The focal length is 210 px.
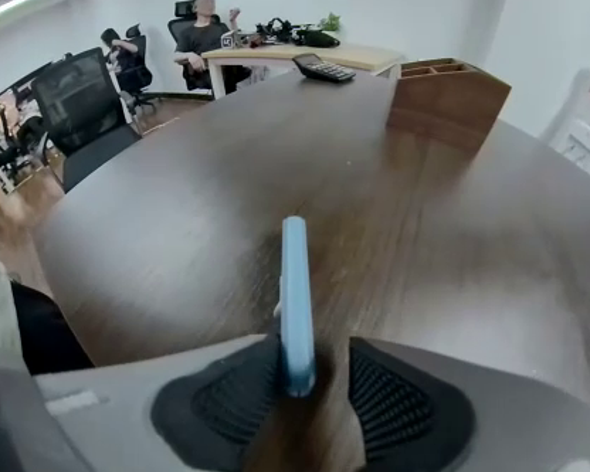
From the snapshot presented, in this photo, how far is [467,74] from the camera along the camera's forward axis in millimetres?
176

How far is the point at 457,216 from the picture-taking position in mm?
161

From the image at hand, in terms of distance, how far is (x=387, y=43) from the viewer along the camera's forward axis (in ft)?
3.79

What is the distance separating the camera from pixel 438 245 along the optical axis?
0.14 metres

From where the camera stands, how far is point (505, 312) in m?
0.11

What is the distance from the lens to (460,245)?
142 millimetres

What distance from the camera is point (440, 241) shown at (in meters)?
0.14
